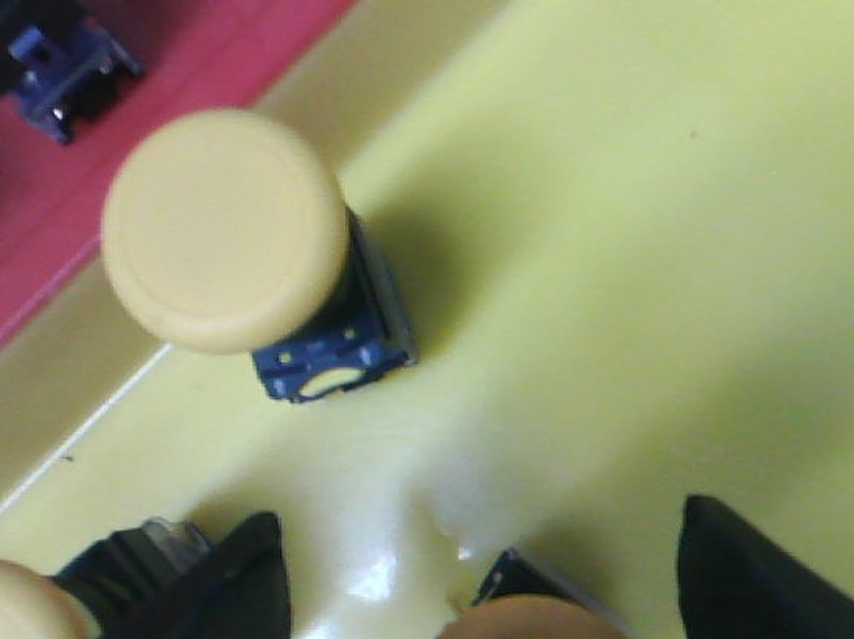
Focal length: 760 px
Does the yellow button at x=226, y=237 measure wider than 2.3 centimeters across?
Yes.
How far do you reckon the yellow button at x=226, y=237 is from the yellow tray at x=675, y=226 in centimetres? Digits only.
11.4
